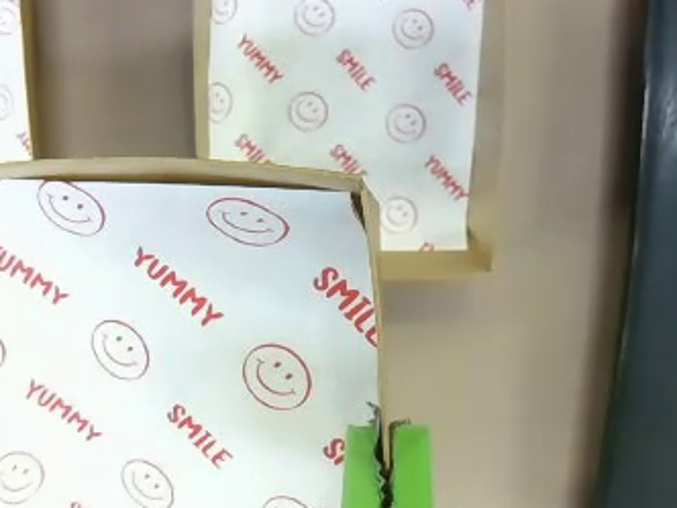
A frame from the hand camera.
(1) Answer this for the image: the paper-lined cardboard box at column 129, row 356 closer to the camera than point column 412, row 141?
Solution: yes
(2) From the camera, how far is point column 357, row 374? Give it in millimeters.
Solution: 152 mm
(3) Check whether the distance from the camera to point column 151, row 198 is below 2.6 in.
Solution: no
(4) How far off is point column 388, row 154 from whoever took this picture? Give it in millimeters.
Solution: 341 mm
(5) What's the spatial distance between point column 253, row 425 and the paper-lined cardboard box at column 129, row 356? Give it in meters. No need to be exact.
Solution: 0.03 m
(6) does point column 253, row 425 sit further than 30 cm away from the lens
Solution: no
